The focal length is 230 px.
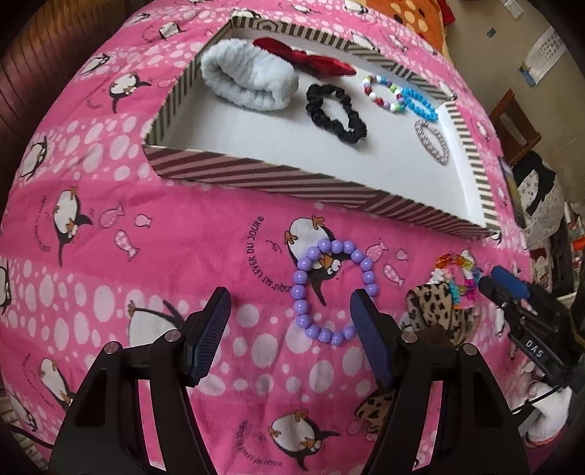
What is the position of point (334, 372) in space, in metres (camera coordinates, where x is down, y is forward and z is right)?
(0.090, 0.133, 0.031)

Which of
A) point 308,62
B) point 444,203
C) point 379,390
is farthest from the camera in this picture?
point 444,203

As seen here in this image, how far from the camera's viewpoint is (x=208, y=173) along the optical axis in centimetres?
12.7

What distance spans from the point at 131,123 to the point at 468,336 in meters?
0.329

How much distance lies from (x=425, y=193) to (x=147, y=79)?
11.92 inches

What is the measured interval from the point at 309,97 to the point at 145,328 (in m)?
0.220

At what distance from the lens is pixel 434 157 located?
0.708 feet

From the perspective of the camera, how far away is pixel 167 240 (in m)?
0.127

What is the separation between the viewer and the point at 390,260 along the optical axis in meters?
0.163

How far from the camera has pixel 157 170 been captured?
0.124 metres

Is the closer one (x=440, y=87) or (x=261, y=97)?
(x=261, y=97)

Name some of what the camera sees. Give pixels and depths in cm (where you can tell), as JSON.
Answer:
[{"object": "pink penguin blanket", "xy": [109, 255], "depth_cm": 11.4}, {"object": "wooden chair", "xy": [512, 124]}, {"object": "pale fluffy band", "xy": [245, 78]}, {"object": "striped tray", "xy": [255, 171], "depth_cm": 12.4}, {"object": "red bow", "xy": [311, 60], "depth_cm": 17.1}, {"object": "black scrunchie", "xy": [335, 111], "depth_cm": 18.9}]

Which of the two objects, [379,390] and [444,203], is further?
[444,203]

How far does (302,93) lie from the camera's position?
0.186 metres

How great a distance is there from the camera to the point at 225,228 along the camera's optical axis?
0.138m

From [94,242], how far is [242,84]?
0.161 metres

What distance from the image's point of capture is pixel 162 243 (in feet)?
0.413

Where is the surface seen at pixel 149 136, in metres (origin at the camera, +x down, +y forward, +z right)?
(-0.060, 0.104, -0.082)
